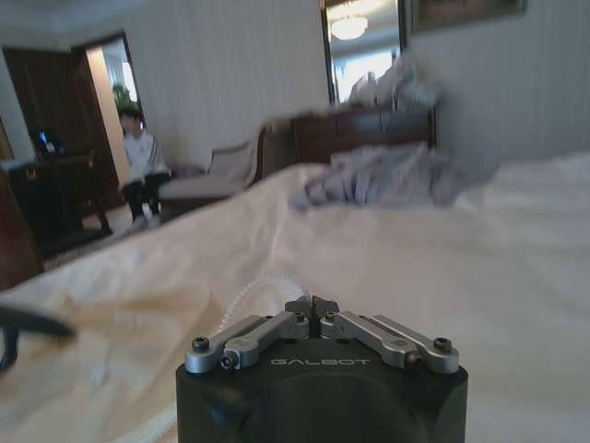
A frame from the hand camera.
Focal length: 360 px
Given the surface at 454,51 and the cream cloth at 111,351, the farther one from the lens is the surface at 454,51.
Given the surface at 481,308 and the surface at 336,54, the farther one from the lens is the surface at 336,54.
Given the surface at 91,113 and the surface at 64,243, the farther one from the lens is the surface at 91,113.
